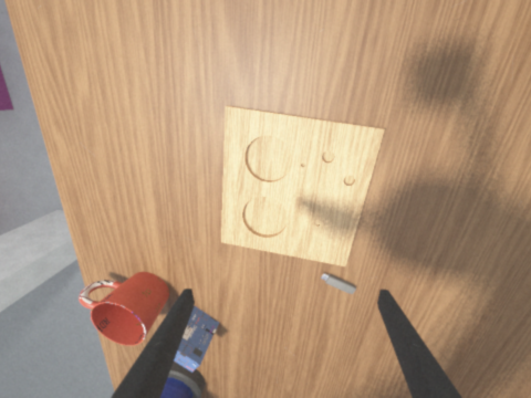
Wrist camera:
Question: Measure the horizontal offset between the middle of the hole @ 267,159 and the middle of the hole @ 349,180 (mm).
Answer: Approximately 82 mm

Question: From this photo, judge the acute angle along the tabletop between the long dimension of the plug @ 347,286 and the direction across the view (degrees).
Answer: Approximately 22°

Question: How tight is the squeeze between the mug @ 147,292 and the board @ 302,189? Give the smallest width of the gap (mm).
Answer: Approximately 119 mm

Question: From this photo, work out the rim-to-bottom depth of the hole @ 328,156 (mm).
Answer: Approximately 5 mm

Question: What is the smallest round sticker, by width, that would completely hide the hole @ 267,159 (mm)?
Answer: Approximately 47 mm

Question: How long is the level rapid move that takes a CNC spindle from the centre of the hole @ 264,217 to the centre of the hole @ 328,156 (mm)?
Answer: Approximately 94 mm

